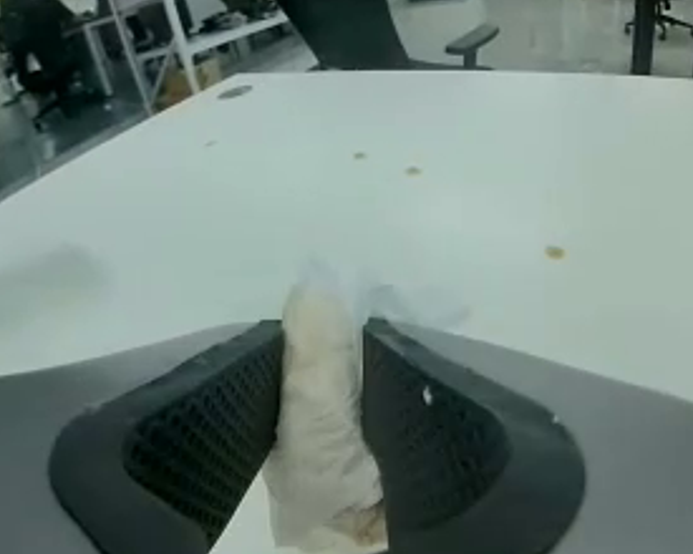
Question: depth of the surface at column 215, row 230
Use m.
Answer: 0.272 m

Question: Which is nearest the camera out of the white tabletop located at column 555, row 167 and the small white crumpled paper tissue located at column 326, row 434?
Answer: the small white crumpled paper tissue

Question: How far is the small white crumpled paper tissue located at column 326, row 434 to the white tabletop located at column 555, row 167? Use m.
Answer: 0.234 m

Question: Who's closer to the camera, the surface at column 487, row 207 or the surface at column 147, row 172?
Answer: the surface at column 487, row 207

Question: What's the distance to the surface at column 94, row 253 from the camera position? Use m.
Answer: 0.274 m

